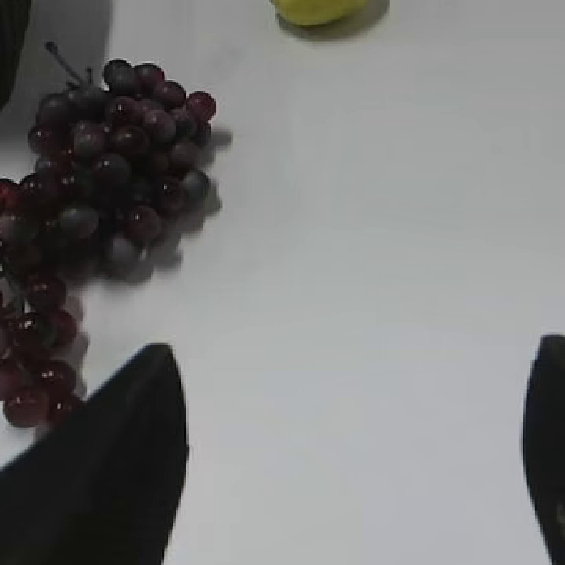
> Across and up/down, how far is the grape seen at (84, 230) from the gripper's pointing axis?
It's 12.5 cm to the left and 7.1 cm down in the gripper's frame.
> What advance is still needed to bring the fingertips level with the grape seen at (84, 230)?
23.4 cm along the approach axis.
